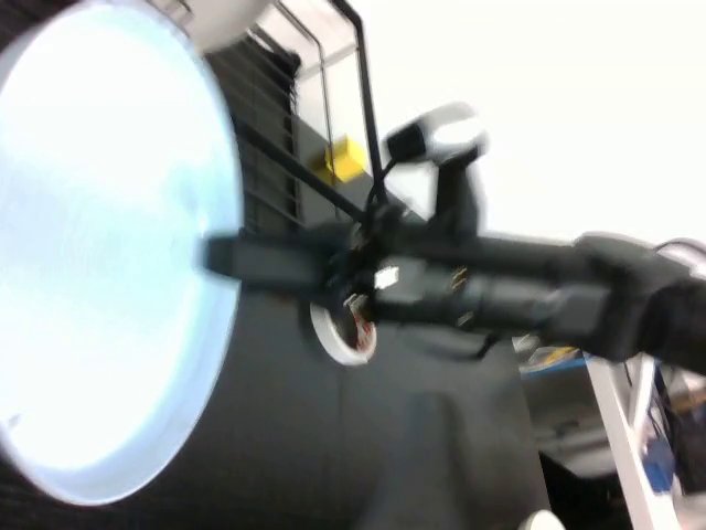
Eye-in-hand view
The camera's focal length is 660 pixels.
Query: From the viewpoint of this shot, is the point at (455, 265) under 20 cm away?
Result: no
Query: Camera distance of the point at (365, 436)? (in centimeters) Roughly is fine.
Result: 70 cm
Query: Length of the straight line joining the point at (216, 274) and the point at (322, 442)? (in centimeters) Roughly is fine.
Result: 33 cm
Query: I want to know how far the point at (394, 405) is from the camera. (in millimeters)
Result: 770 mm
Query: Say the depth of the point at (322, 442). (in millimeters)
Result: 635 mm
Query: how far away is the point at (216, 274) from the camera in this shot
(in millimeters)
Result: 353 mm
